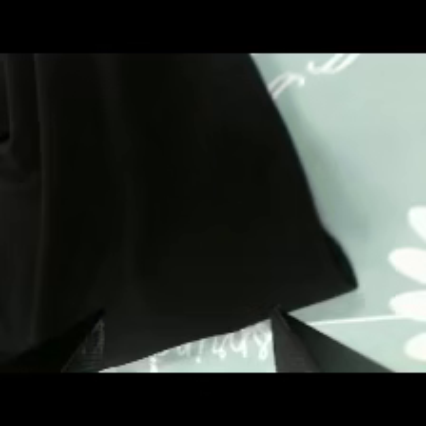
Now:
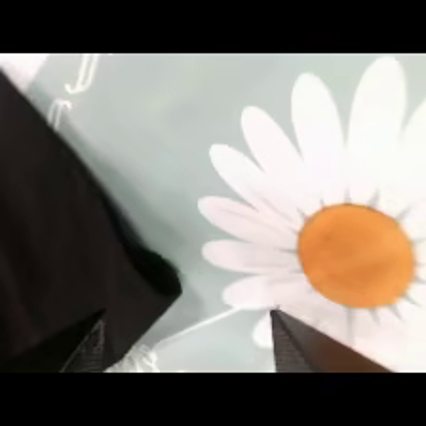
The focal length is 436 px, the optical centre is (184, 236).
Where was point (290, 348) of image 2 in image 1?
on the gripper
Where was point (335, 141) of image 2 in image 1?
out of view
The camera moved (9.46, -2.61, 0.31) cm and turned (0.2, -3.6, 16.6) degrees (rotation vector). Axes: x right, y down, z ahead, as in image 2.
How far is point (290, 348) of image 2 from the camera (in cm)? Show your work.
In image 1: it moves with the camera, so can't triangulate
Estimated depth ~ 17.1 cm
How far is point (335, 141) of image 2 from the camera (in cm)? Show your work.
In image 1: out of view, so can't triangulate
Estimated depth ~ 14.0 cm
